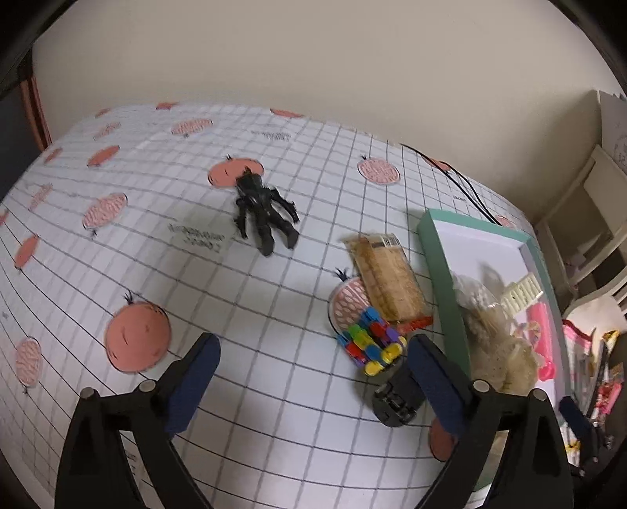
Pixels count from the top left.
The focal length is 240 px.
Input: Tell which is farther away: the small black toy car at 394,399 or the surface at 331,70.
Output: the surface at 331,70
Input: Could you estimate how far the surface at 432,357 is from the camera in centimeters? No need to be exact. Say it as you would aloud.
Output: eight centimetres
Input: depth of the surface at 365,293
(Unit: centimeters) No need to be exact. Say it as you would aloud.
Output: twenty-one centimetres
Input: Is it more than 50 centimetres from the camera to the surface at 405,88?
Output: nope
